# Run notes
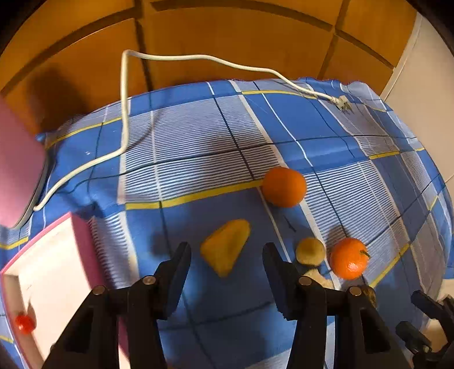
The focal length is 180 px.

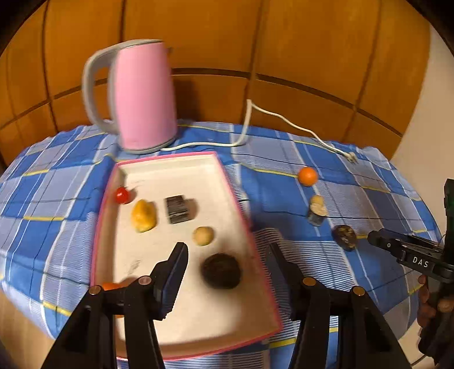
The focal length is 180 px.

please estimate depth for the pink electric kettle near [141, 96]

Maybe 27.4 centimetres.

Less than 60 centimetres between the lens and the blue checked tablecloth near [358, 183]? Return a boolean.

True

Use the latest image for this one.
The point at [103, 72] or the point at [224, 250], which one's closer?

The point at [224, 250] sits closer.

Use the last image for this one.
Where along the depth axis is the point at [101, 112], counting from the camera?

Depth: 46.4 centimetres.

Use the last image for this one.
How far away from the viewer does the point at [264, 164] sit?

The depth is 37.2 centimetres.

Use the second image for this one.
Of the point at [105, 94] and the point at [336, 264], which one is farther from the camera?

I'd go with the point at [105, 94].

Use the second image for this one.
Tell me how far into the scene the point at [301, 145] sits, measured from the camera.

Roughly 46.6 centimetres.

